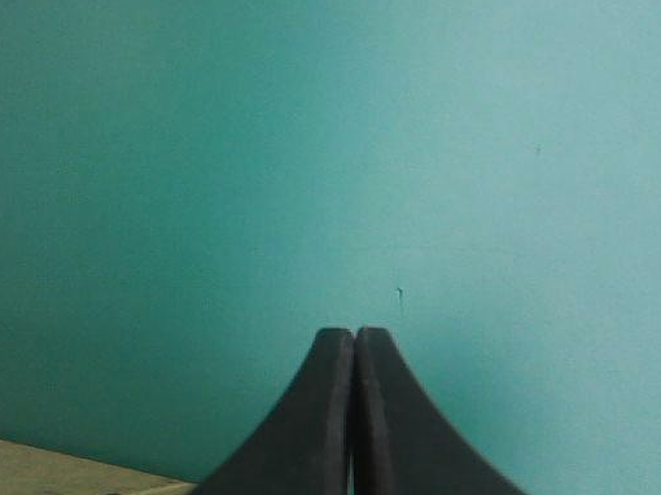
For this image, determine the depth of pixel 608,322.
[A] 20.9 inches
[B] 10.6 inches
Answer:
[B]
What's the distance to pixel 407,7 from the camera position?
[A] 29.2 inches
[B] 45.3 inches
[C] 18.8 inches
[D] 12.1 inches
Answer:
[D]
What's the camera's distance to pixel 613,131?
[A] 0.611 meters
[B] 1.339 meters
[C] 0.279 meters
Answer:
[C]
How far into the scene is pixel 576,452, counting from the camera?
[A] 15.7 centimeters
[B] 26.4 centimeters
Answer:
[B]
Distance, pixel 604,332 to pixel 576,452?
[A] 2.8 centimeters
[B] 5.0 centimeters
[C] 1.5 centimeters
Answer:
[B]
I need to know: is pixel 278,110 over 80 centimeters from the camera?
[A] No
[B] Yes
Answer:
[A]
